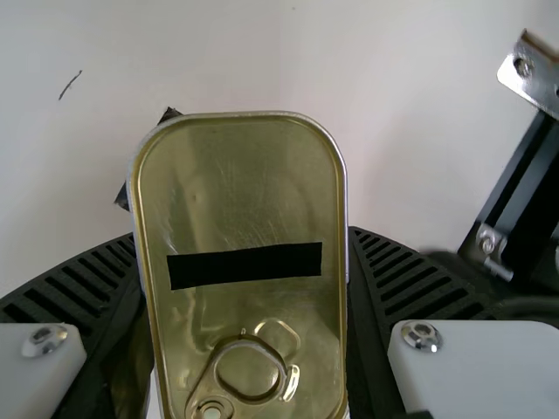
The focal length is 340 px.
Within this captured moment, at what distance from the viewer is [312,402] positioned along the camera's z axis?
10.5cm

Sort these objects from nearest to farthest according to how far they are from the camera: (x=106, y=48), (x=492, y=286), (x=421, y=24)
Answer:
(x=106, y=48)
(x=421, y=24)
(x=492, y=286)

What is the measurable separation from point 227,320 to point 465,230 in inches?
8.11

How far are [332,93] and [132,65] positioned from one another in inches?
4.94

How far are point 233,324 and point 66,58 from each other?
19.5cm

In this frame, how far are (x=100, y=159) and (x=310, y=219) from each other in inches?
6.56

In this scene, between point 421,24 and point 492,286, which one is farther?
point 492,286

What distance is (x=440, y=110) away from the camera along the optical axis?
231 millimetres

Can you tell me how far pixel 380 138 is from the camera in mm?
228

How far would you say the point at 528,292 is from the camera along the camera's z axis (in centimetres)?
25.1

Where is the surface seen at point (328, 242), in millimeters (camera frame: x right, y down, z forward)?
(14, 11, 99)

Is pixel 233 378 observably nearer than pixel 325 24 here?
Yes

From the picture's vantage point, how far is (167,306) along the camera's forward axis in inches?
3.74

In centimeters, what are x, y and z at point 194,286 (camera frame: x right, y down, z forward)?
(-2.4, 2.3, 9.6)

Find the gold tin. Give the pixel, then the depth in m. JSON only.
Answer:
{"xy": [236, 192], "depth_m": 0.094}

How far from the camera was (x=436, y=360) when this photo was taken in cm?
6.1

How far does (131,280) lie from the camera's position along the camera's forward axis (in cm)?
9.5

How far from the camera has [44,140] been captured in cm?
20.4
